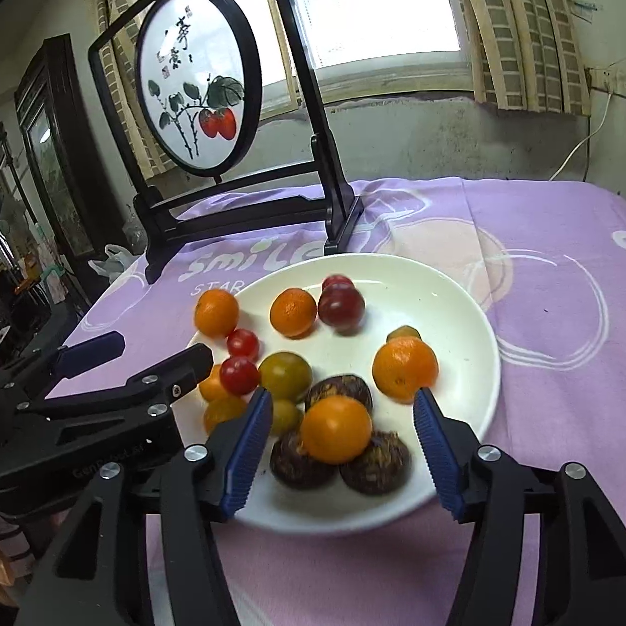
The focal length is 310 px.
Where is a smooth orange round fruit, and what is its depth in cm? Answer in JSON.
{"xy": [335, 434], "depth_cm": 15.0}
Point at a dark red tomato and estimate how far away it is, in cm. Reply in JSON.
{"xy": [240, 377], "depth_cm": 19.8}
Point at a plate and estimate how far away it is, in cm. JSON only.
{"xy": [402, 291], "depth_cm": 28.1}
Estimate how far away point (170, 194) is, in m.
1.15
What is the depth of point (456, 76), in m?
0.66
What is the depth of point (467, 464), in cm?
7.4
